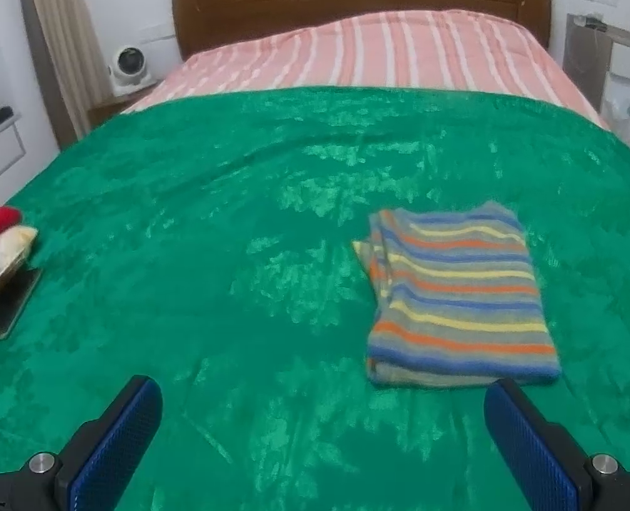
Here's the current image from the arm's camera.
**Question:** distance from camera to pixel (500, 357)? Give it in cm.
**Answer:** ~31.3 cm

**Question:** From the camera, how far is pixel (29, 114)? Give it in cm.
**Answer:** ~167.6 cm

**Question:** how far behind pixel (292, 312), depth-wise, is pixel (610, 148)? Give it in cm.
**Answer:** ~30.1 cm

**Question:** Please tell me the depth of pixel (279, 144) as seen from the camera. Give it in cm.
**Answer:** ~73.1 cm

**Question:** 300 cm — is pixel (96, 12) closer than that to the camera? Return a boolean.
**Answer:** true

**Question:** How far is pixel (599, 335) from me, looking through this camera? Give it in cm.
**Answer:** ~33.0 cm

